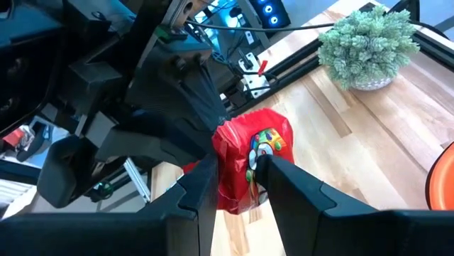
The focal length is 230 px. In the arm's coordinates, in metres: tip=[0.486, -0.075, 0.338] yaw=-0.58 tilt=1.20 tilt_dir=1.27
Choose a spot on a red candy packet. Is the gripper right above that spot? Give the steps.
Red candy packet: at (254, 135)
Going straight down, the gripper lands at: (248, 165)
Error right in the image: about 0.007 m
Error up in the image: about 0.012 m
Image right, in the arm's axes = (cos(yaw), sin(yaw)) = (cos(-0.58), sin(-0.58)) = (0.836, -0.548)
Image up, in the arm's axes = (-sin(yaw), cos(yaw)) = (0.548, 0.836)
Move = error right * image right + error up * image up = 0.007 * (0.836, -0.548) + 0.012 * (0.548, 0.836) = (0.012, 0.006) m
Goal = tip + move = (0.486, -0.075) + (0.012, 0.006) = (0.498, -0.069) m
Length of the move = sqrt(0.012^2 + 0.006^2) = 0.013 m
Lined up (within 0.02 m)? 0.013 < 0.02, so yes
